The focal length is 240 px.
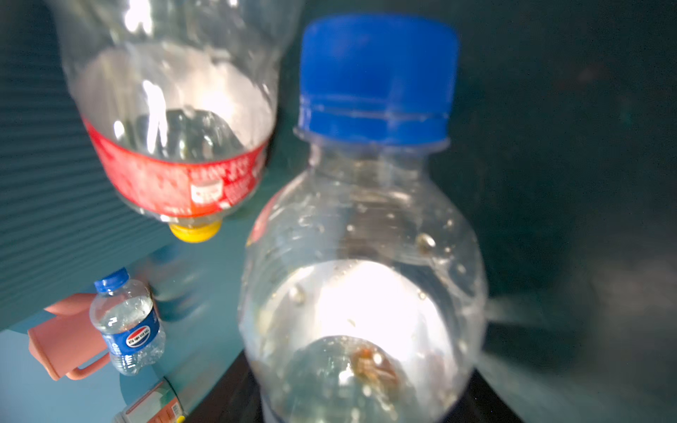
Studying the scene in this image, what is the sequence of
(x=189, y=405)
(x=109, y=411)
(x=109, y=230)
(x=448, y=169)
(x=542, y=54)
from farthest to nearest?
(x=109, y=411), (x=189, y=405), (x=109, y=230), (x=448, y=169), (x=542, y=54)

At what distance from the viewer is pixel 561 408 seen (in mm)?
80

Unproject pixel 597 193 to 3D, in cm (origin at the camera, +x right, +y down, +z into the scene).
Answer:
(6.5, 0.0, 6.0)

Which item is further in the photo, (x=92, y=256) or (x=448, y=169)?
(x=92, y=256)

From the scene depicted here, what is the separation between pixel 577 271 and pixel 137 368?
1.611 feet

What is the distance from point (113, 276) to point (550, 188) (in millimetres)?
419

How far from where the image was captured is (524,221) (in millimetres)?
70

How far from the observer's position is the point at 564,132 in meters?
0.060

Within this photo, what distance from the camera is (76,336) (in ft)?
1.321

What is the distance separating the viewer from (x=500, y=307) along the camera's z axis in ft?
0.267

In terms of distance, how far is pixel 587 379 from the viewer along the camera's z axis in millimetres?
73

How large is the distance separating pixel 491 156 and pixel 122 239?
0.213m

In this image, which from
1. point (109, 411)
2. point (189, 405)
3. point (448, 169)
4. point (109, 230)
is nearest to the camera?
point (448, 169)

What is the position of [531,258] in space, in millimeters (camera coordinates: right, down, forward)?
(58, 18, 72)

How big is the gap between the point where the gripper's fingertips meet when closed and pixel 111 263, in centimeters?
17.6

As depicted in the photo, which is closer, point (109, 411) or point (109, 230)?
point (109, 230)

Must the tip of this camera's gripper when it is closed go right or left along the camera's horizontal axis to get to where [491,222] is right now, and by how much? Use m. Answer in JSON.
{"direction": "right", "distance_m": 0.049}

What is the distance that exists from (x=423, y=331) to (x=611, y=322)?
0.053 m

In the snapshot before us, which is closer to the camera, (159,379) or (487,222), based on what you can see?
(487,222)

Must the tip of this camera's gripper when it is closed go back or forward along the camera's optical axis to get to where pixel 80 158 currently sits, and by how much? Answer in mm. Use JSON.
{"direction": "forward", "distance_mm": 32}

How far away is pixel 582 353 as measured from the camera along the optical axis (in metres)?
0.072

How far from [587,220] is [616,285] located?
1.9cm

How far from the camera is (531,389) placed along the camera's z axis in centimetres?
8.4

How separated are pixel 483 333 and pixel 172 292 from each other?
0.342 metres

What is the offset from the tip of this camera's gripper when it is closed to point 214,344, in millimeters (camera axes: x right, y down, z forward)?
(-143, 110, 173)

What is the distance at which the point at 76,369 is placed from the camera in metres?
0.436

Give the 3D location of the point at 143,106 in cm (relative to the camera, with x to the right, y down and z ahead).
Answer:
(-5.6, -2.3, 6.7)
